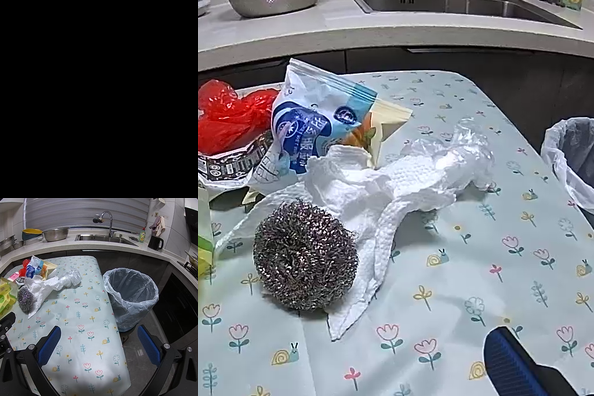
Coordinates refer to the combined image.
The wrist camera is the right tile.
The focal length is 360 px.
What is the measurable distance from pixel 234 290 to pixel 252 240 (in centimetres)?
5.5

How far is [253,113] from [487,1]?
3.147ft

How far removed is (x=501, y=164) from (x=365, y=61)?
0.376 m

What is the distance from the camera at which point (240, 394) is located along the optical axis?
0.193m

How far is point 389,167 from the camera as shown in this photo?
29.8cm

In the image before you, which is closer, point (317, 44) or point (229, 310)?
point (229, 310)

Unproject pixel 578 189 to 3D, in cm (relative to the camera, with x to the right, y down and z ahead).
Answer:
(20.4, -1.3, 36.1)

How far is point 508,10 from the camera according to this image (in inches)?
40.48

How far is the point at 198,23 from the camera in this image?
29.29 inches

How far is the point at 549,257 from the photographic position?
292 millimetres

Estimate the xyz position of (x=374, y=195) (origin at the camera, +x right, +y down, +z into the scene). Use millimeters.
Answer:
(-16, -2, 273)

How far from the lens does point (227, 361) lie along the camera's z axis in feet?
0.691

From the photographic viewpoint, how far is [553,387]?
77 millimetres

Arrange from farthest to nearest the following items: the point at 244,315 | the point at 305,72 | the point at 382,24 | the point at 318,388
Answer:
the point at 382,24 > the point at 305,72 > the point at 244,315 > the point at 318,388

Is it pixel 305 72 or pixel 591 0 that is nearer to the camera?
pixel 305 72

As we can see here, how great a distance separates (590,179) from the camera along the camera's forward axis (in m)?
0.548

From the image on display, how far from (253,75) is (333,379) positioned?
22.25 inches
